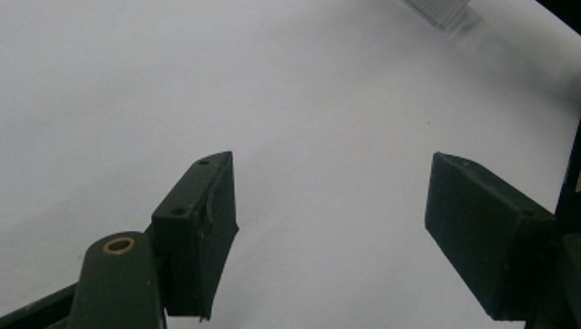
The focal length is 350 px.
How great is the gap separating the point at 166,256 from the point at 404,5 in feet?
1.123

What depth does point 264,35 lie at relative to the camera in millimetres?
246

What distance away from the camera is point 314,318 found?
6.24 inches

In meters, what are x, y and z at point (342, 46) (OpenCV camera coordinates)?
(0.040, -0.090, 0.271)

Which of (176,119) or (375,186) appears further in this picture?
(375,186)

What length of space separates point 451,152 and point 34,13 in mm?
269

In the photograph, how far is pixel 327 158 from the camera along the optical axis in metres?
0.209

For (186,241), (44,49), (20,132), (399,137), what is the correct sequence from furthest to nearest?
1. (399,137)
2. (44,49)
3. (20,132)
4. (186,241)

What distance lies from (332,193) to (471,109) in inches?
6.53

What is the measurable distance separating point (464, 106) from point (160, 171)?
0.795 ft

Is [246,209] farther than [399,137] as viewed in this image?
No

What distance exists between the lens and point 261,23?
252 mm

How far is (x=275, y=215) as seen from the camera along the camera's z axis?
0.179m

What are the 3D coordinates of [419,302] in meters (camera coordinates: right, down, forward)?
(0.067, 0.072, 0.181)

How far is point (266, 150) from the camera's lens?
19.7 cm

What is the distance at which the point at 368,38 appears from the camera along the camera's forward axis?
28.9cm

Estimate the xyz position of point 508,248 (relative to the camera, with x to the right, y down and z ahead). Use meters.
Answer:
(0.045, 0.017, 0.071)

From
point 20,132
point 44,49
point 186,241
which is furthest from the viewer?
point 44,49

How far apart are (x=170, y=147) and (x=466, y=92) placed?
0.814ft

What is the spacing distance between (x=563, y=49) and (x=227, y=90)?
43.2 cm

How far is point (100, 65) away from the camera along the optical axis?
0.189 m

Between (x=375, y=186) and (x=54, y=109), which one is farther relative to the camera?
(x=375, y=186)

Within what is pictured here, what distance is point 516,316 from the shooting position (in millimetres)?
74
